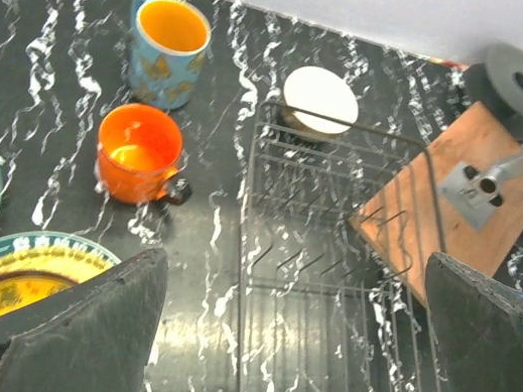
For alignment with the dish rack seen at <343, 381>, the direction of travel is right.
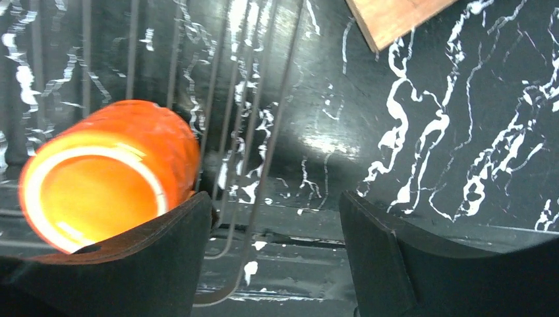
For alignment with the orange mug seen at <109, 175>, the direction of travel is left.
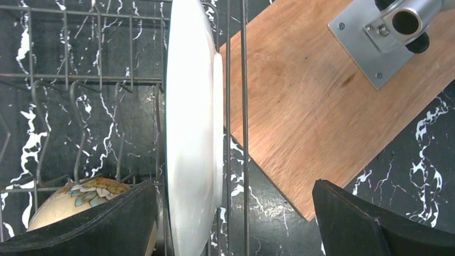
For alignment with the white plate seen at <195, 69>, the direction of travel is left.
